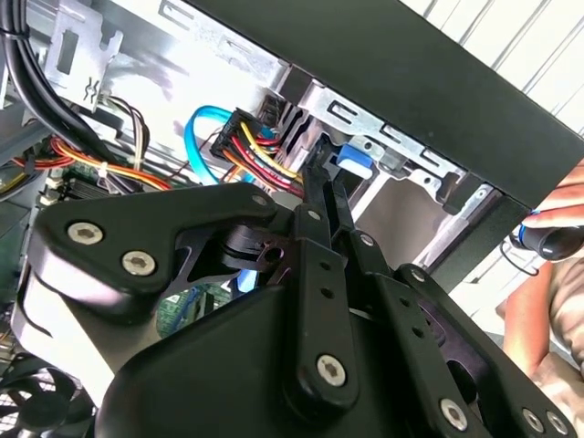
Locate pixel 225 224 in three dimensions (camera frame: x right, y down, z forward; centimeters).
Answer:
(-1.8, 0.2, 10.2)

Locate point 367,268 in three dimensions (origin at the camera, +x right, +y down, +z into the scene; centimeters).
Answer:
(2.4, 1.6, 11.3)

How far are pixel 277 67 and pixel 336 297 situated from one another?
3.56 inches

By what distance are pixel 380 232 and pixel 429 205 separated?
62 mm

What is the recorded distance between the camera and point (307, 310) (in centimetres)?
7.6

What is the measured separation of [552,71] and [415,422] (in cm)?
35.5

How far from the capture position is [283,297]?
0.087 metres

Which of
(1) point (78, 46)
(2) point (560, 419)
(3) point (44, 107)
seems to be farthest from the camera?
(1) point (78, 46)

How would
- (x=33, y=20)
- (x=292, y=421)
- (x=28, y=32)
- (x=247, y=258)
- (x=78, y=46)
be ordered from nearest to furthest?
(x=292, y=421) < (x=247, y=258) < (x=28, y=32) < (x=78, y=46) < (x=33, y=20)

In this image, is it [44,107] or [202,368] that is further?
[44,107]

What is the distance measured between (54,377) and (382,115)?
0.390m

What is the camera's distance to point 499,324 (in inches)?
28.18

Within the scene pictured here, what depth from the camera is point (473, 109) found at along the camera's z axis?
142 mm

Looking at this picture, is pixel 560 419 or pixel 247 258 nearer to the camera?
pixel 560 419

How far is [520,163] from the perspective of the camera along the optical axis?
0.156 metres

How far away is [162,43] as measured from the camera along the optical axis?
27.6 centimetres

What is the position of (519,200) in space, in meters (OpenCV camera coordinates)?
(0.105, -0.008, 0.165)

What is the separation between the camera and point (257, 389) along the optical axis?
6.3 centimetres

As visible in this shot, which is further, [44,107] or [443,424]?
[44,107]

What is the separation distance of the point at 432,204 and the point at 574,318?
606mm

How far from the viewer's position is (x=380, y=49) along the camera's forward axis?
12.9 centimetres

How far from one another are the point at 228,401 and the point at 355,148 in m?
0.128

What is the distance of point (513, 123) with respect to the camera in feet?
0.478
